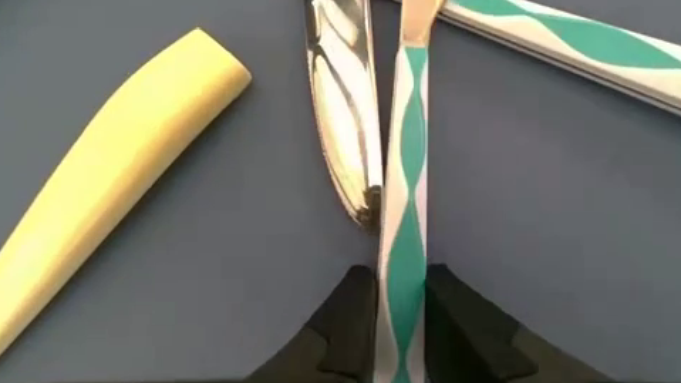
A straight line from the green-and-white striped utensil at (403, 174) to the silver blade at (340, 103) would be 1.9 cm long.
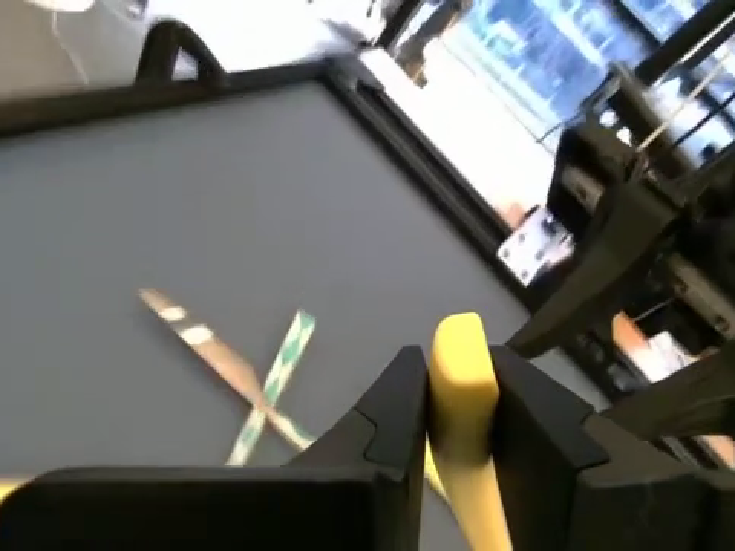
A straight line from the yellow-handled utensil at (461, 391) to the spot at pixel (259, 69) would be 46.9 cm long.
